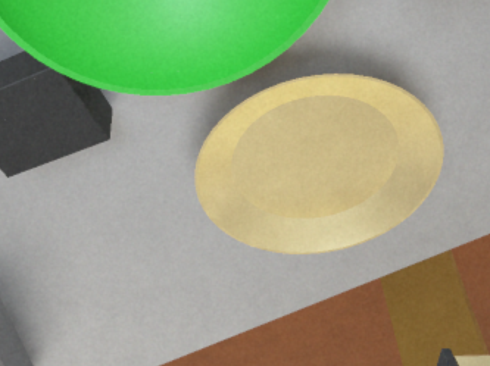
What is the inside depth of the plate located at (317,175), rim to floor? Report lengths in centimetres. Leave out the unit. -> 1.4
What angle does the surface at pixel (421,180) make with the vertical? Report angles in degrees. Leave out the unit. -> 60
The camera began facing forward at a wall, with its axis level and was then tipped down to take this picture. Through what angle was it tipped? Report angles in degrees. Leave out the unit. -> 45
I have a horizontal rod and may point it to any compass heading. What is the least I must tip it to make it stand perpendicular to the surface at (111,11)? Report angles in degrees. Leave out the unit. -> 48
